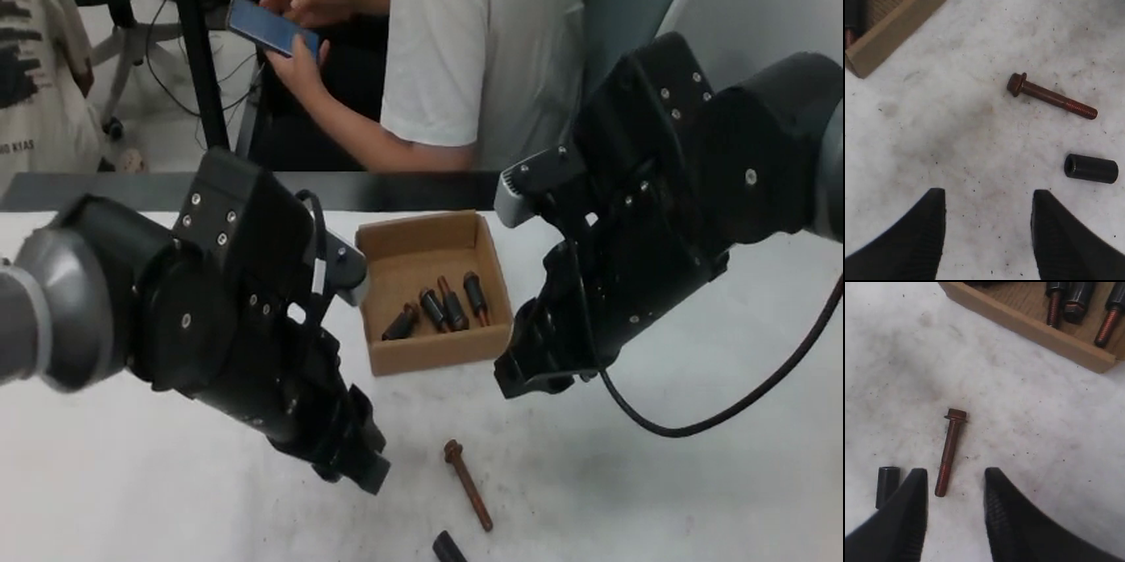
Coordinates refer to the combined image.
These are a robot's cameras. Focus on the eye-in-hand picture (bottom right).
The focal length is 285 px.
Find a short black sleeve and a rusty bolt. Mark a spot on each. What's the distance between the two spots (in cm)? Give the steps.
Short black sleeve: pixel (887, 486), depth ~ 23.6 cm
Rusty bolt: pixel (950, 450), depth ~ 23.5 cm
Offset across the image ~ 6.0 cm
Depth offset = 23.6 - 23.5 = 0.1 cm
Straight-line distance = sqrt(offset across the image**2 + depth offset**2) = sqrt(6.0**2 + 0.1**2) = 6.0 cm
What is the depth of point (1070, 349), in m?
0.208
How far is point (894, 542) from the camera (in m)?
0.067
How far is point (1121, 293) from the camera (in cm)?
21.4
